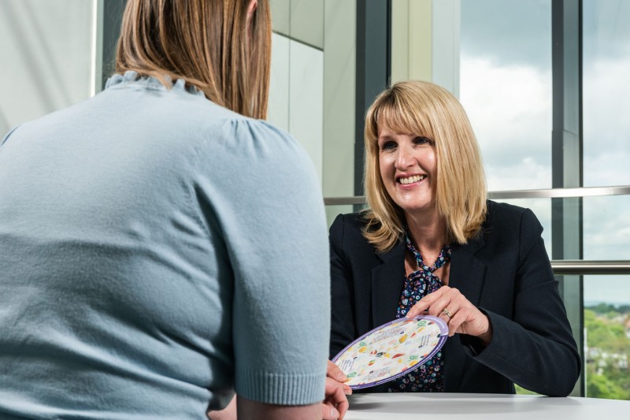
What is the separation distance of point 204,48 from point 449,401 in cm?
100

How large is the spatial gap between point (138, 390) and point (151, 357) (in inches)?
1.3

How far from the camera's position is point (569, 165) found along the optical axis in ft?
13.2

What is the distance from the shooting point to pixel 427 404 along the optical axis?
1472mm

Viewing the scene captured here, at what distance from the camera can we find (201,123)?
71 centimetres

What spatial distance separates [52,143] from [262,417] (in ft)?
1.18

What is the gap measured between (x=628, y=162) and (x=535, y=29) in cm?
95

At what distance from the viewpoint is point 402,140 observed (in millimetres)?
2104

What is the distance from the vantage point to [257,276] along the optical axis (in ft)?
2.25

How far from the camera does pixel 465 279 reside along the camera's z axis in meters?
1.91

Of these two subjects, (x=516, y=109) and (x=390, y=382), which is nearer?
(x=390, y=382)

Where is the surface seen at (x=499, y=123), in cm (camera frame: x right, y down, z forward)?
(111, -52, 425)

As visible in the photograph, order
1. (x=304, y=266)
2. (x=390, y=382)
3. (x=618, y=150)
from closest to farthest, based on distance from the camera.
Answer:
1. (x=304, y=266)
2. (x=390, y=382)
3. (x=618, y=150)

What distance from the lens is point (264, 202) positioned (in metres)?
0.69

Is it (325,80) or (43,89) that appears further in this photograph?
(325,80)

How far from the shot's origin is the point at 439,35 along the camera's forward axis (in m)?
4.63

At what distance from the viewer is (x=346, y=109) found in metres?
4.47

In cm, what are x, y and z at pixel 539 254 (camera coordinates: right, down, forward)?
(60, 12, 190)

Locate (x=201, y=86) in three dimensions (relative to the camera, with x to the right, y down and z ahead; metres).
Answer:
(-0.13, -0.14, 0.80)

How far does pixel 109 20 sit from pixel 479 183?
2.31 meters

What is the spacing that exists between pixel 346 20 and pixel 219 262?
4058 millimetres

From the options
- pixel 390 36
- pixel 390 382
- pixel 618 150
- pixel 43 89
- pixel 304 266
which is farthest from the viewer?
pixel 390 36

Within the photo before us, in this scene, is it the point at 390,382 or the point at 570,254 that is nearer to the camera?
the point at 390,382
